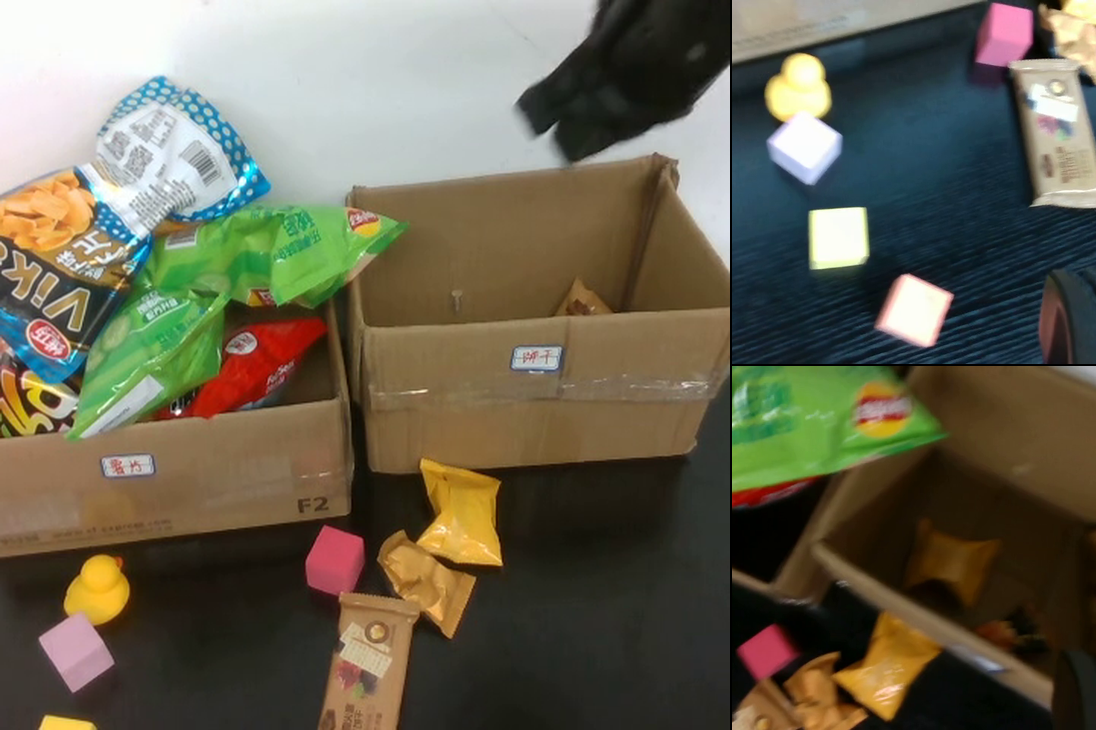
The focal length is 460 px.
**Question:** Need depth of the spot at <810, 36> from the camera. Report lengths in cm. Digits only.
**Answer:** 40.1

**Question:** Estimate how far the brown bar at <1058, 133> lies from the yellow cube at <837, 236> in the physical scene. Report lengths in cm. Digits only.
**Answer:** 21.0

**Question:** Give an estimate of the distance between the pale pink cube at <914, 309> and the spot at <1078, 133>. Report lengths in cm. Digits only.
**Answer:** 21.2

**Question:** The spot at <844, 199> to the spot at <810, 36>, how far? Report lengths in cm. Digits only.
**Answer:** 15.1

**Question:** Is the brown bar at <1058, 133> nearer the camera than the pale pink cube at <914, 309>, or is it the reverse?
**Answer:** pale pink cube

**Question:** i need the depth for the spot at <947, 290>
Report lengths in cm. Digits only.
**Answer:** 34.8

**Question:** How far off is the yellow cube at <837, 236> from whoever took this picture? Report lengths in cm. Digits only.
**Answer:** 31.8

